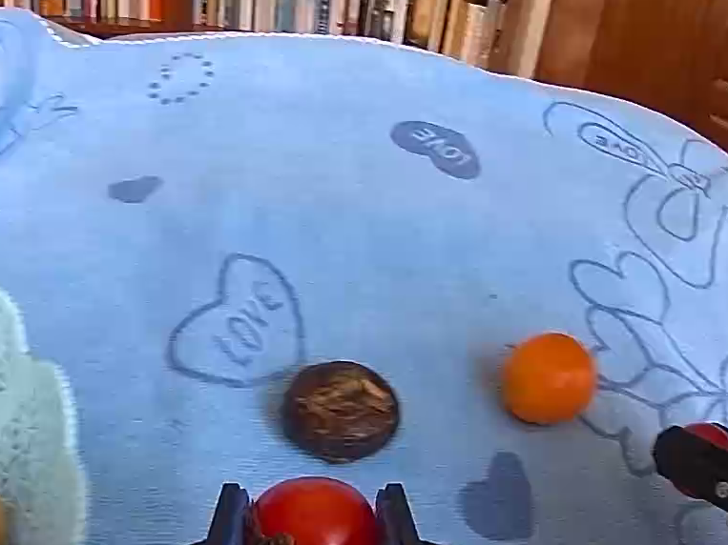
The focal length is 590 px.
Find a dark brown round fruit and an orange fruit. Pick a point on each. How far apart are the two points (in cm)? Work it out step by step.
Dark brown round fruit: pixel (338, 405), depth: about 20.0 cm
Orange fruit: pixel (550, 374), depth: about 21.5 cm
Offset in the image plane: about 8.5 cm
Depth offset = 21.5 - 20.0 = 1.5 cm
Distance = sqrt(offset in the image plane^2 + depth offset^2) = sqrt(8.5^2 + 1.5^2) = 8.6 cm
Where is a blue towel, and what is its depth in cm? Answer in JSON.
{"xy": [210, 215], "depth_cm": 30.1}
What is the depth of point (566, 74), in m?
1.17
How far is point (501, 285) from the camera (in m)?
0.29
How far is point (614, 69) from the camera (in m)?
1.10
